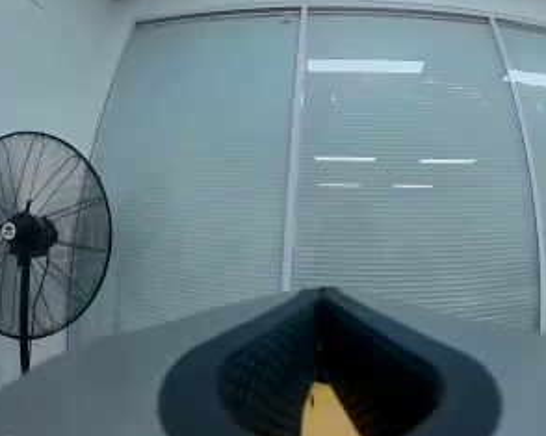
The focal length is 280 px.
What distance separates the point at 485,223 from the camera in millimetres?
911

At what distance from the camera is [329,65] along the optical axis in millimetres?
1074

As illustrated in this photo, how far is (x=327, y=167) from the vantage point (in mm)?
1053

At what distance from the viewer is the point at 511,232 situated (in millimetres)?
884

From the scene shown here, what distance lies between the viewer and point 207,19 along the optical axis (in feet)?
3.962

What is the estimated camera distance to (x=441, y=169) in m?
0.961

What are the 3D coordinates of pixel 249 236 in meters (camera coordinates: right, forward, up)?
(-0.089, 1.089, -0.072)

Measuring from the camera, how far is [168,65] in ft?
4.000

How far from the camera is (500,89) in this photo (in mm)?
913

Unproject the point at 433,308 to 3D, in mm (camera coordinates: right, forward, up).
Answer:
(573, 932, -357)

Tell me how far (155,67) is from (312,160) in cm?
92.6

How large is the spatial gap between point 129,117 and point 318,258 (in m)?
1.072

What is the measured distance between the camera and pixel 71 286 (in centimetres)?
95.5

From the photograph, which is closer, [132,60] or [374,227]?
[374,227]

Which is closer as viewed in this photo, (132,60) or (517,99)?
(517,99)

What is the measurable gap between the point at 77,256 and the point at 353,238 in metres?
1.019

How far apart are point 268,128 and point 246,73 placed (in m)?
0.301

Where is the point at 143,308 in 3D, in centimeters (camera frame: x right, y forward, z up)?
(-52.8, 113.5, -38.2)

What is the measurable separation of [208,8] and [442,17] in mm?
1195

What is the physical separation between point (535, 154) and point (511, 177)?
6.79 inches
